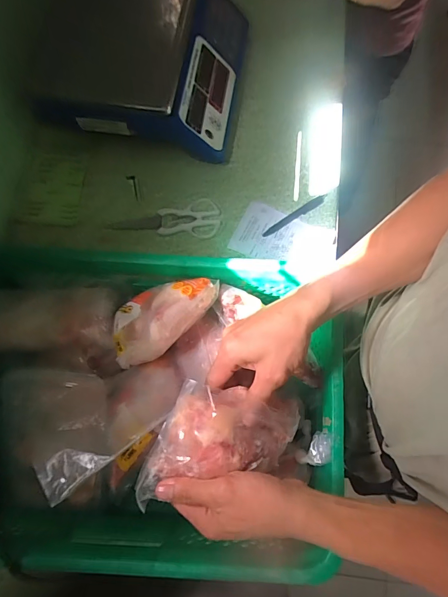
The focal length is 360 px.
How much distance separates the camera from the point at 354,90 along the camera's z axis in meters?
0.97

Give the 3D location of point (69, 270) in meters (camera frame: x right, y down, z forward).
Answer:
(-0.203, -0.035, 0.503)

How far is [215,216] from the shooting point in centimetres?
66.1

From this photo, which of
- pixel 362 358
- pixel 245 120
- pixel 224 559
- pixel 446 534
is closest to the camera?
pixel 446 534

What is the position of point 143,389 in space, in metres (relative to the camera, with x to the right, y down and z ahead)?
(-0.101, 0.119, 0.464)

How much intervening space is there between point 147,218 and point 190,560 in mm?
531

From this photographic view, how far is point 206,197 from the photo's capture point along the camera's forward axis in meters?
0.68

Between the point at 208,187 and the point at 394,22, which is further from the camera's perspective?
the point at 394,22

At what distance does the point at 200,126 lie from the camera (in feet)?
2.14

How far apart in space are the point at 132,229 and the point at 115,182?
10.3 centimetres

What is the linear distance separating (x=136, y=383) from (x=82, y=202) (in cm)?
39.0

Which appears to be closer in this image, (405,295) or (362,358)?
(405,295)

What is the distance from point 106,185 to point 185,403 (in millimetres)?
499

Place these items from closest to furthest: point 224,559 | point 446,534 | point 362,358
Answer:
point 446,534 → point 224,559 → point 362,358

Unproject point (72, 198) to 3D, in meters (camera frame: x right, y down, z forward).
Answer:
(-0.273, -0.180, 0.703)

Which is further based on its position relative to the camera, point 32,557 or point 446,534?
point 32,557

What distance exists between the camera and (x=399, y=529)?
0.28 metres

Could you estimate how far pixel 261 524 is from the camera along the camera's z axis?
295mm

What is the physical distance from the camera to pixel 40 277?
0.53 meters

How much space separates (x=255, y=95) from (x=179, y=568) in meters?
0.81

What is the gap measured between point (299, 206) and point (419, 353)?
40.1 centimetres

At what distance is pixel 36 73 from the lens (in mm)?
1008

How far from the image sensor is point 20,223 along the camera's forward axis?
0.69m
